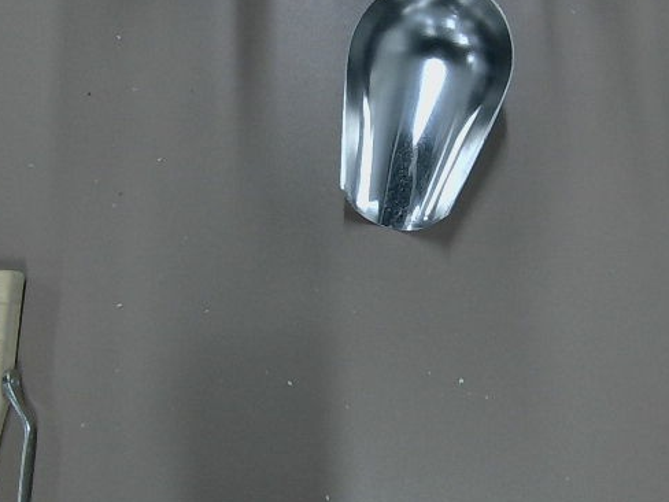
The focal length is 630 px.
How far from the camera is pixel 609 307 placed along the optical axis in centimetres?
37.8

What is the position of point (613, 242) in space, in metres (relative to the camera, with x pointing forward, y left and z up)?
(0.383, -0.171, 0.005)

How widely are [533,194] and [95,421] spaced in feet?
0.997

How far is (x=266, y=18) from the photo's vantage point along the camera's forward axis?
423 mm

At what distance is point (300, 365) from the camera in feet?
1.276

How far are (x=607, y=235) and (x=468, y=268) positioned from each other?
0.289 feet

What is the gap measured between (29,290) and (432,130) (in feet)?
0.892

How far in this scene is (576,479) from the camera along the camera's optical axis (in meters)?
0.367

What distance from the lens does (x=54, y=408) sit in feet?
1.305

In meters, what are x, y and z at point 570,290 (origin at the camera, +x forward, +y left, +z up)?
(0.381, -0.144, -0.024)

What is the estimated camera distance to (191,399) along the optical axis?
392 millimetres

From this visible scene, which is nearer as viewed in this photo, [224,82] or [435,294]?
[435,294]

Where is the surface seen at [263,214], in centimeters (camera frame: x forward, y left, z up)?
(40.4, 4.5, 2.3)

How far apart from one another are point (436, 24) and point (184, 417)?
0.282 m

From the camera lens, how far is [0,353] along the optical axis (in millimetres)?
389

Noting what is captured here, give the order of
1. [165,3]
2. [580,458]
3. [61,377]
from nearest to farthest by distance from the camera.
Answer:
1. [580,458]
2. [61,377]
3. [165,3]

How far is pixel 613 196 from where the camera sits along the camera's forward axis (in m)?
0.387

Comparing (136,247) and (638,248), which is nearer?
(638,248)

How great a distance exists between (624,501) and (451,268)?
16.5 centimetres

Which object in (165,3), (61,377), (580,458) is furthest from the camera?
(165,3)

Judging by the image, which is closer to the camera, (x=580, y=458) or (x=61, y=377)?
(x=580, y=458)

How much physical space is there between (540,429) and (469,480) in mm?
51

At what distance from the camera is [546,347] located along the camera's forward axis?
0.378 m
